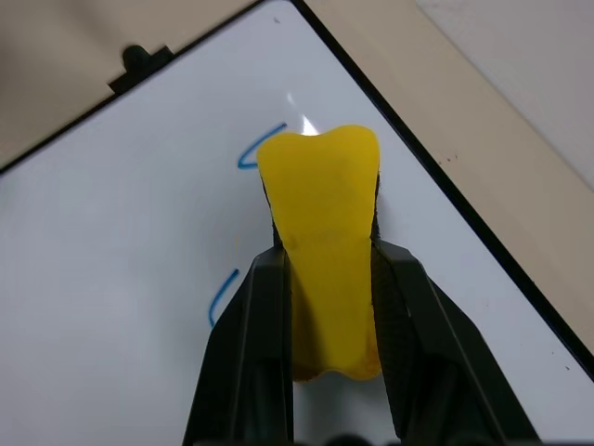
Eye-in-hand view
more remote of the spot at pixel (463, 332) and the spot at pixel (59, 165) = spot at pixel (59, 165)
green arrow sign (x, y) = Not visible
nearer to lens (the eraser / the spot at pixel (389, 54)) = eraser
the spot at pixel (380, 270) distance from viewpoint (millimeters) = 88
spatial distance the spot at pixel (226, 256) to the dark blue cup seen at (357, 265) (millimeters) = Dark blue cup not visible
